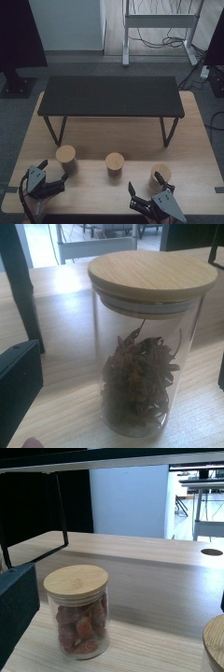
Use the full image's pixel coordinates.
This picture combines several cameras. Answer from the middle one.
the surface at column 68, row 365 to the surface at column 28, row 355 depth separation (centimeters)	21.4
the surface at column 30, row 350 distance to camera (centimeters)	8.7
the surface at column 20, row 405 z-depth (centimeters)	8.0
